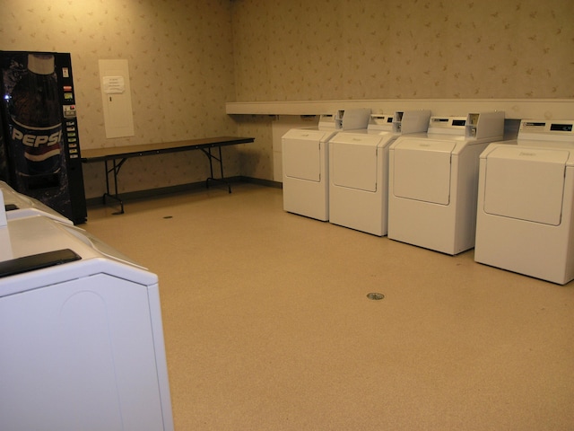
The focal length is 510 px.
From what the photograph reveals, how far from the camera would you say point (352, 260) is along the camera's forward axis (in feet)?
13.8

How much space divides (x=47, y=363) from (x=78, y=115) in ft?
18.3

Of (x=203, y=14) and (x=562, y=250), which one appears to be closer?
(x=562, y=250)

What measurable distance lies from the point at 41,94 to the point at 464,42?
4205 millimetres

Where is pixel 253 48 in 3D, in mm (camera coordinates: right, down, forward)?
(-486, -2416, 7297)

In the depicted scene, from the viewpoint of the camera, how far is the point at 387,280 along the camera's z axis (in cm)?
376

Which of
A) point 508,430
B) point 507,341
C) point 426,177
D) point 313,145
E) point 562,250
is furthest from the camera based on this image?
point 313,145

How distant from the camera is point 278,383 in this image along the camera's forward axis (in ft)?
8.21

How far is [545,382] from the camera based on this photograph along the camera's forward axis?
2.44 meters

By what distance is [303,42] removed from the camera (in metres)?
6.54

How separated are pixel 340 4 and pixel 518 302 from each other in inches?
162

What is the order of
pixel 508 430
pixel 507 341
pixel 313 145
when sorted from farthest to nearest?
pixel 313 145 > pixel 507 341 > pixel 508 430

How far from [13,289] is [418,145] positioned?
12.2ft

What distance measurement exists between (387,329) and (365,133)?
2677mm

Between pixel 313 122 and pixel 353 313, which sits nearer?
pixel 353 313

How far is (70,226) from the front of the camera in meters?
2.14

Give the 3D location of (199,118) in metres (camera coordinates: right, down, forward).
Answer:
(-1.29, -1.42, 7.46)

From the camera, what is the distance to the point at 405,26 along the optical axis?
5289 mm

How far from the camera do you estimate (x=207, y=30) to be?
24.0ft

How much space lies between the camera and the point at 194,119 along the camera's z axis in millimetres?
7410

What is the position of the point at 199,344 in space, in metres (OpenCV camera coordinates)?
(-0.50, 0.74, 2.91)

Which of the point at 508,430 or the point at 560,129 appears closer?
the point at 508,430

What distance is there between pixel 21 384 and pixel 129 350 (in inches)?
11.6
